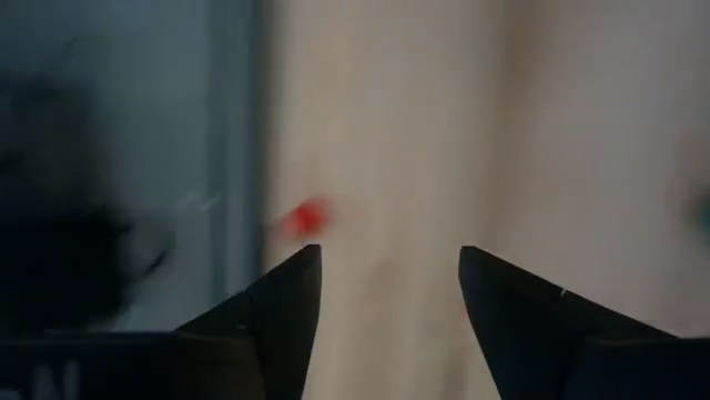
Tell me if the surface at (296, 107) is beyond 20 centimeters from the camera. Yes
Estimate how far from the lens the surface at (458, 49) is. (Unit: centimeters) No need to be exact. 32 centimeters or so.
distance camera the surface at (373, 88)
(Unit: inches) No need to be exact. Close to 14 inches.
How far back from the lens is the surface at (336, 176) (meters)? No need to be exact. 0.39 meters, roughly.
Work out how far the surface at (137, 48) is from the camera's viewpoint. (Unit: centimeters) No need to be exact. Depth: 45 centimeters.
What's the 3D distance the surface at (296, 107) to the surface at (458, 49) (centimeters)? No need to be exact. That's roughly 19 centimeters.
